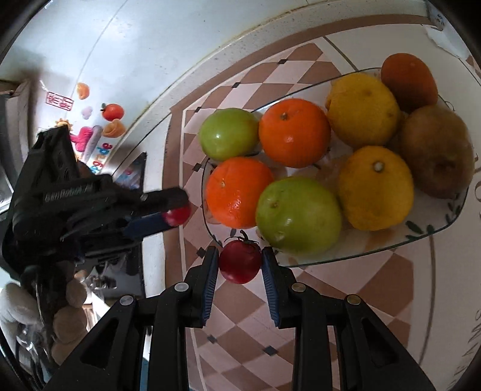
Q1. Suppose the right arm holds the green apple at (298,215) and the left arm holds the small red fruit at (239,260), each across its width. Which arm has its fingers closer together, right arm or left arm?
A1. Left arm

Q2. Claim one: the small red fruit at (239,260) is bigger than the green apple. Claim two: the green apple is bigger than the small red fruit at (239,260). Which claim is false, claim two or claim one?
A2. Claim one

